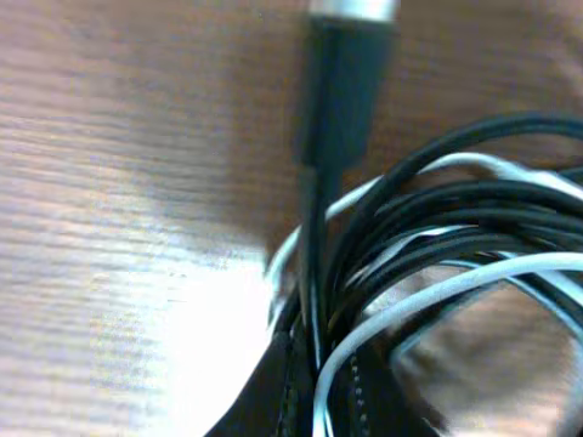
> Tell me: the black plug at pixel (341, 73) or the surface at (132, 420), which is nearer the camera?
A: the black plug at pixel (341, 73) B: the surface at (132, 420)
A
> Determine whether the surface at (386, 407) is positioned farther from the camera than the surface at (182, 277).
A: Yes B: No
B
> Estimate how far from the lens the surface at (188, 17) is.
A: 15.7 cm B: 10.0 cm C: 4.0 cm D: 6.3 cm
B
